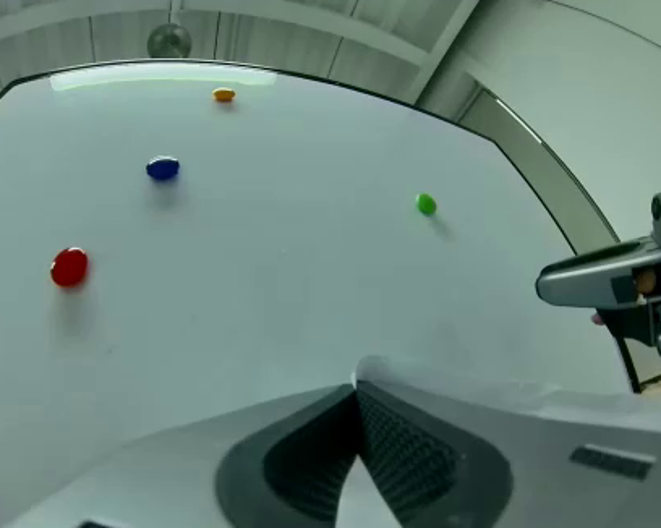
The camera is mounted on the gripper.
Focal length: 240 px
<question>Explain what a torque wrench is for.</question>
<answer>A torque wrench tightens bolts or nuts to a specific, set amount of turning force.</answer>
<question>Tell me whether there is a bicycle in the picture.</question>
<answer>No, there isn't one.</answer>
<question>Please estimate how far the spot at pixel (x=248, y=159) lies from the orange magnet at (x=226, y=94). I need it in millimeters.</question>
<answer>about 136 mm</answer>
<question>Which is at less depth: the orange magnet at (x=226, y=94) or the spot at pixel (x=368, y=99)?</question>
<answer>the orange magnet at (x=226, y=94)</answer>
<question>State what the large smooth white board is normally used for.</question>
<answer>It is normally used for writing and drawing on with erasable markers.</answer>
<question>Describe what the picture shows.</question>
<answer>A gripper faces a large white board holding red, blue, orange and green round pieces, with another gray and black device at the right edge.</answer>
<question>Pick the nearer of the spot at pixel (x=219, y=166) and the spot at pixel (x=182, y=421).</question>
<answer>the spot at pixel (x=182, y=421)</answer>
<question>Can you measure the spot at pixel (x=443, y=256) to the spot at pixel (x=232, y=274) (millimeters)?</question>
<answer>about 215 mm</answer>
